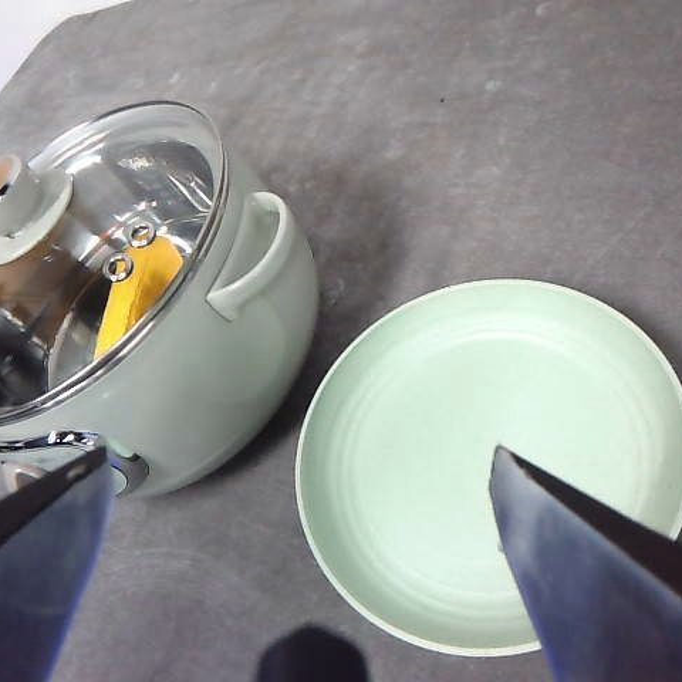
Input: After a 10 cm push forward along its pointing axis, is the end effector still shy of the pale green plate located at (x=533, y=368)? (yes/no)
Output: Yes
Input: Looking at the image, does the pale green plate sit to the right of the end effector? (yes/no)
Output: Yes
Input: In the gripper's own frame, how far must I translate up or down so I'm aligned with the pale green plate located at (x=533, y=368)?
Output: 7.1 cm down
